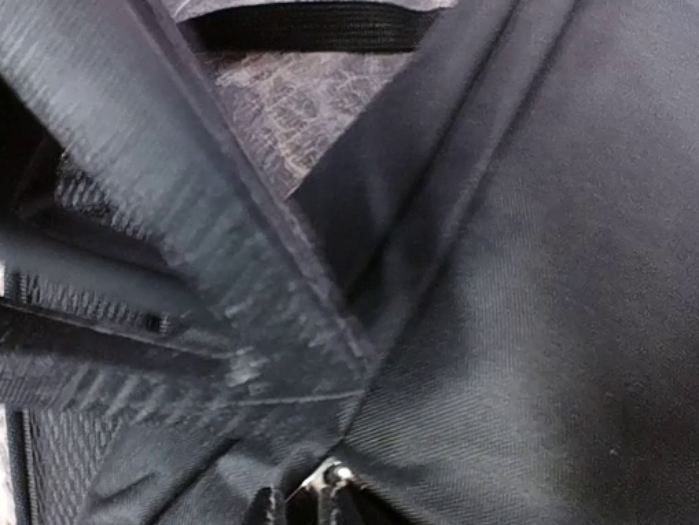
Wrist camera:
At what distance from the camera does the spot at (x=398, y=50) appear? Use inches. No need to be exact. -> 8 inches
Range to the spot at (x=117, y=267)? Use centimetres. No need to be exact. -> 7 centimetres
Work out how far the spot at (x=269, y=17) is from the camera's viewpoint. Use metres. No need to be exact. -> 0.20 metres
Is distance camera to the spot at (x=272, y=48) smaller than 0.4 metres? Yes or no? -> yes
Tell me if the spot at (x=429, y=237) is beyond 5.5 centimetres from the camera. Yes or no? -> yes
